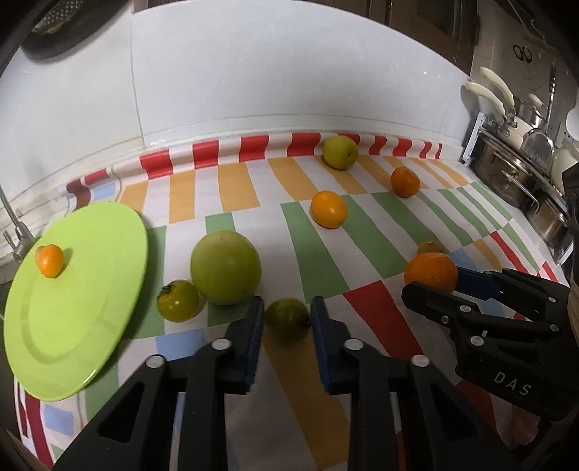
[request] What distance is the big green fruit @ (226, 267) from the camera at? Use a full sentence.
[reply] The distance between the lens and the big green fruit @ (226, 267) is 12.8 cm.
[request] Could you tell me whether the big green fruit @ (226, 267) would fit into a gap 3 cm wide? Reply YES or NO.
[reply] NO
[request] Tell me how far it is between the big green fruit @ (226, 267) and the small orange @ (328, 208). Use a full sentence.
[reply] The straight-line distance between the big green fruit @ (226, 267) and the small orange @ (328, 208) is 10.9 cm.
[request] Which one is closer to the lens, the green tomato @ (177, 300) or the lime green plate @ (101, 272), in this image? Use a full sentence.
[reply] Of the green tomato @ (177, 300) and the lime green plate @ (101, 272), the shallower in depth is the green tomato.
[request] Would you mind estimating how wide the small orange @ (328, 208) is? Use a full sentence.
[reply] The small orange @ (328, 208) is approximately 3.5 cm in width.
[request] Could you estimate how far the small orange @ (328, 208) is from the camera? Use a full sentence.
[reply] From where the picture was taken, the small orange @ (328, 208) is about 19.4 cm away.
